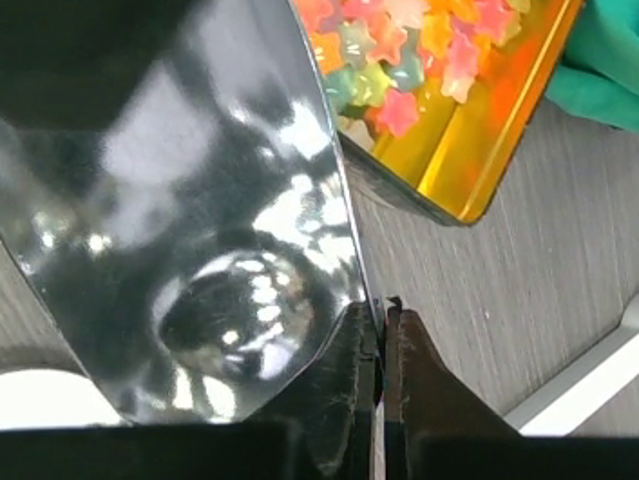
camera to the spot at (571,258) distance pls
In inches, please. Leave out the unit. 17.6
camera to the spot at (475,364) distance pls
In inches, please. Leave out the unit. 16.2
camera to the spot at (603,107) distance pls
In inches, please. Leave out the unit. 13.5
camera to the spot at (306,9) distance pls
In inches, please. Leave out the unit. 11.2
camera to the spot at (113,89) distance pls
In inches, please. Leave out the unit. 2.8
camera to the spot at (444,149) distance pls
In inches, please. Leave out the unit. 13.3
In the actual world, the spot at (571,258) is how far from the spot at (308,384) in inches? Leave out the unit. 15.3
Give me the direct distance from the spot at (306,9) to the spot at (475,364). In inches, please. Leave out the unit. 9.0
